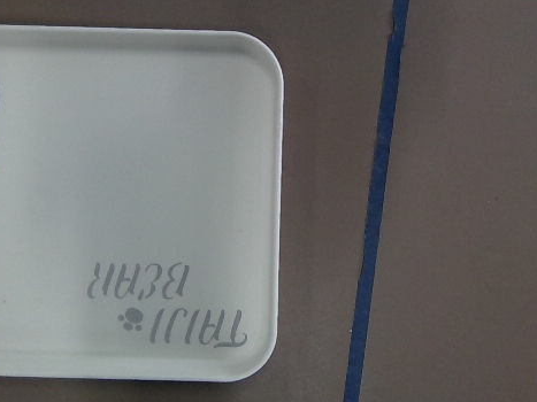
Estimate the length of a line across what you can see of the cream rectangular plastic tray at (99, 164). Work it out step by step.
True span ≈ 22.6 cm
Edges: (90, 377), (99, 29)
Span in the image = sqrt((99 - 90)^2 + (377 - 29)^2) = 348 px
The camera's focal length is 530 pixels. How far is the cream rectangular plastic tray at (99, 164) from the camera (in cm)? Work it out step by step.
Distance from the camera = focal length * true span / span in the image = 530 * 22.6 / 348 = 34.4 cm
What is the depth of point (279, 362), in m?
0.35
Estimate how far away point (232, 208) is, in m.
0.35
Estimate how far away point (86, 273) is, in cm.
34.9
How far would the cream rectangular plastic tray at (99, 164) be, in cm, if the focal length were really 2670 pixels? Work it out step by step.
Distance from the camera = focal length * true span / span in the image = 2670 * 22.6 / 348 = 173.4 cm
